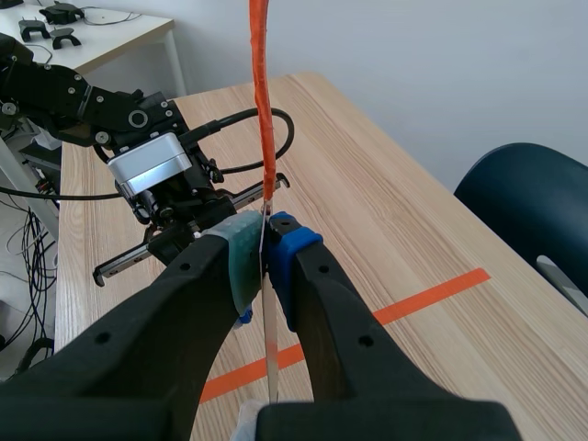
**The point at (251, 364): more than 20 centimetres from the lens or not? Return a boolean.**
True

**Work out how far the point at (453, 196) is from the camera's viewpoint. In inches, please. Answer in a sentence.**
From the lens, the point at (453, 196) is about 23.0 inches away.

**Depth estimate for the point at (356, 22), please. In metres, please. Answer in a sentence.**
The point at (356, 22) appears at a camera distance of 0.951 metres.

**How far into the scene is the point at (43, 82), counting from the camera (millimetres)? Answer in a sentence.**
Looking through the camera, the point at (43, 82) is about 268 millimetres away.

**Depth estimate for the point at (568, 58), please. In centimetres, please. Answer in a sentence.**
The point at (568, 58) appears at a camera distance of 79.6 centimetres.

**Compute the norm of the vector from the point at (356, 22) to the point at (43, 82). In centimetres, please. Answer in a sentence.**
In the real scene, the point at (356, 22) and the point at (43, 82) are separated by 87.2 centimetres, point to point.

